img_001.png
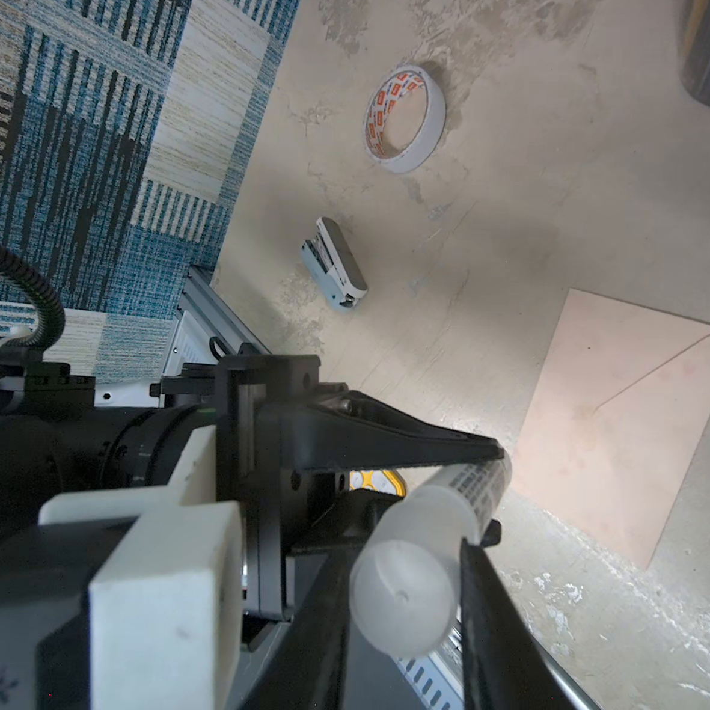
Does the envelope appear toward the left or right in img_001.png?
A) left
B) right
B) right
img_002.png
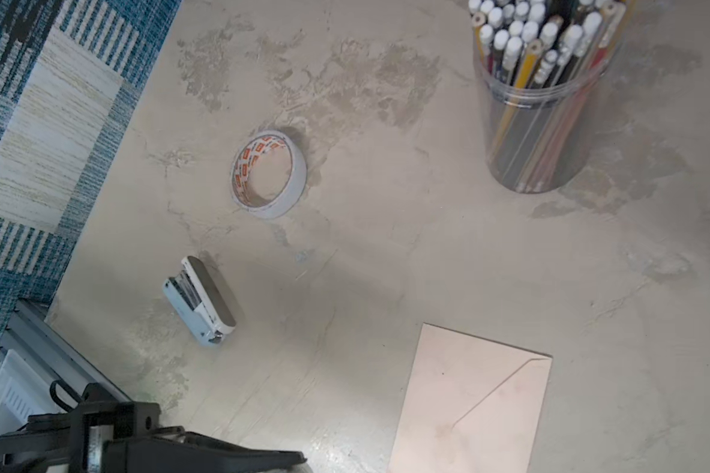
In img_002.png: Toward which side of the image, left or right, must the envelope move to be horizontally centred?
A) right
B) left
B) left
